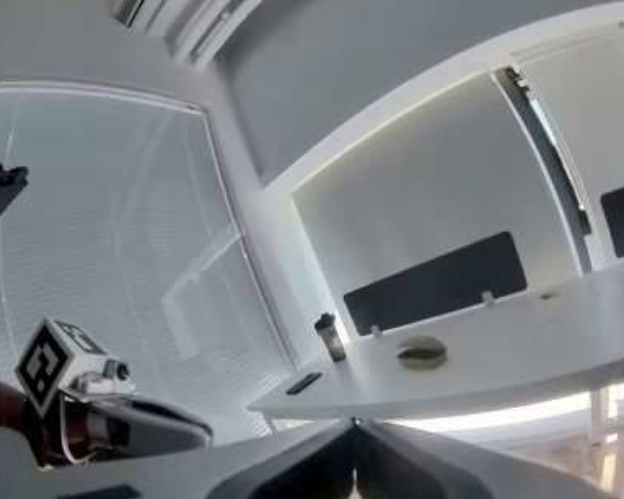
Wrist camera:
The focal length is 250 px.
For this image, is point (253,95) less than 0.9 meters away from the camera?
No.
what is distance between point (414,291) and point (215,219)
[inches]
39.9 inches.
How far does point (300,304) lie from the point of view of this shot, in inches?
53.0 inches.
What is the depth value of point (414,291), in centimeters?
97.0 centimeters.
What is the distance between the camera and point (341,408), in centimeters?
55.4 centimeters.
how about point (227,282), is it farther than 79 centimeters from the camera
Yes.
